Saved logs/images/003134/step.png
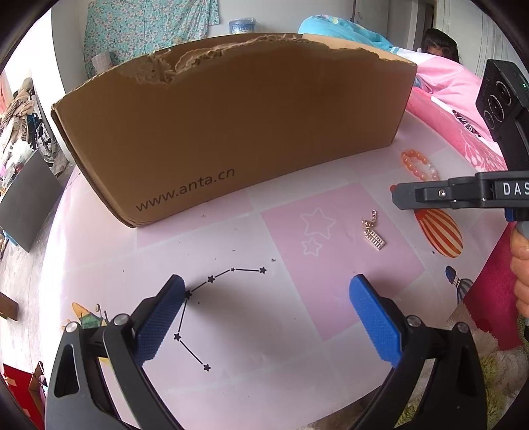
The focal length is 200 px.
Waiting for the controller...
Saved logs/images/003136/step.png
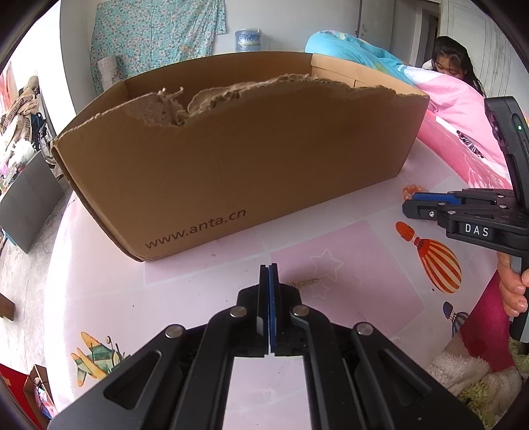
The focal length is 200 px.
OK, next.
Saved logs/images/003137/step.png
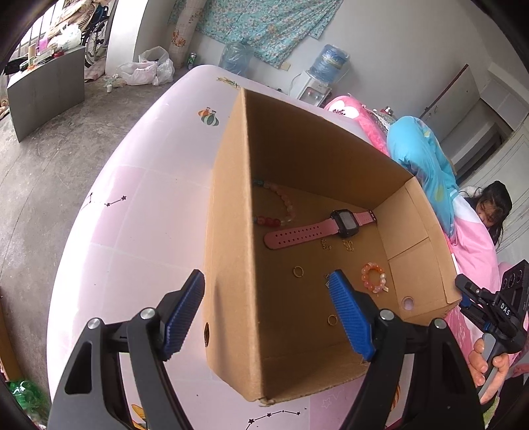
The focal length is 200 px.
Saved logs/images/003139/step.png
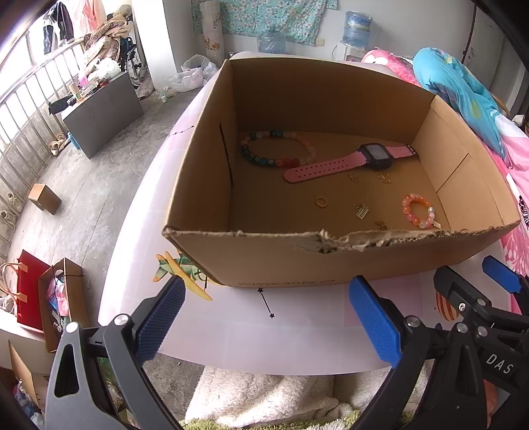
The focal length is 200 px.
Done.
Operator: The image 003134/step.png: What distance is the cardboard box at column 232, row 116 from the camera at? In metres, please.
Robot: I'd estimate 0.106 metres.
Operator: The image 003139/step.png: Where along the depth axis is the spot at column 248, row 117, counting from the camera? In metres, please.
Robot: That's 0.245 metres.
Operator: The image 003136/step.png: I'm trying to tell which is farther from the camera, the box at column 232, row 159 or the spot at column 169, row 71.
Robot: The spot at column 169, row 71, I'd say.
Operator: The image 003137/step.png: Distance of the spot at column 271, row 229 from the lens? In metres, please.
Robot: 0.230 metres from the camera.
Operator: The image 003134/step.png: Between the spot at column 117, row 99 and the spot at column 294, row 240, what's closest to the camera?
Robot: The spot at column 117, row 99 is nearer the lens.
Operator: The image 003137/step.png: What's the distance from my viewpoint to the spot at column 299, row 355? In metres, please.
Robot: Roughly 0.166 metres from the viewpoint.
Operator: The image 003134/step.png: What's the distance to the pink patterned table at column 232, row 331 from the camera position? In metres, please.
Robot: Close to 0.099 metres.
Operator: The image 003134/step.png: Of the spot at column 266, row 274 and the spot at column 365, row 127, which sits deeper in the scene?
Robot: My answer is the spot at column 365, row 127.
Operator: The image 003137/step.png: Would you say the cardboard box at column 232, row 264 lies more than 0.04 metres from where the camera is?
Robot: Yes
